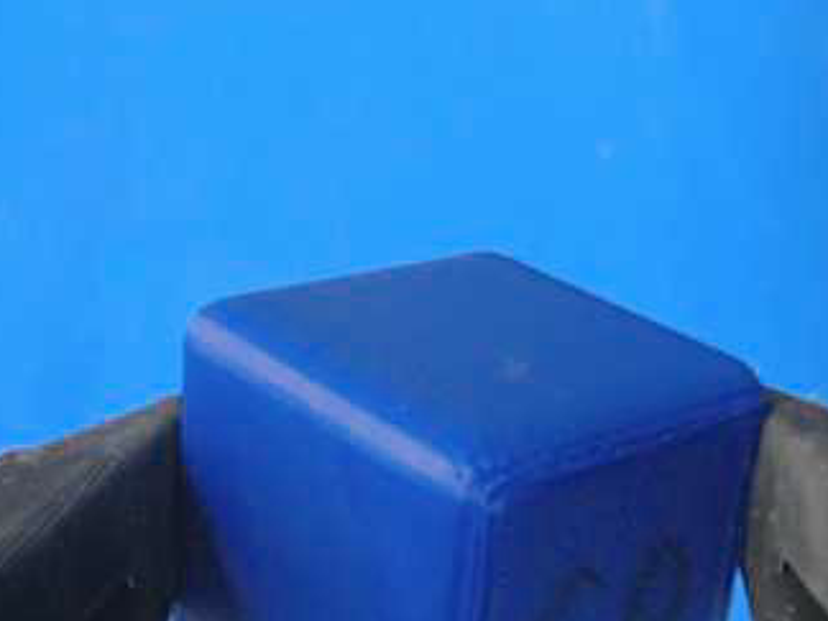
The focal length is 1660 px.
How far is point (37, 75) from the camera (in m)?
0.44
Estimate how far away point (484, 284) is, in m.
0.15
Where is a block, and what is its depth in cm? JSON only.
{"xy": [468, 525], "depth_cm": 12.2}
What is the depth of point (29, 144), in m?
0.43
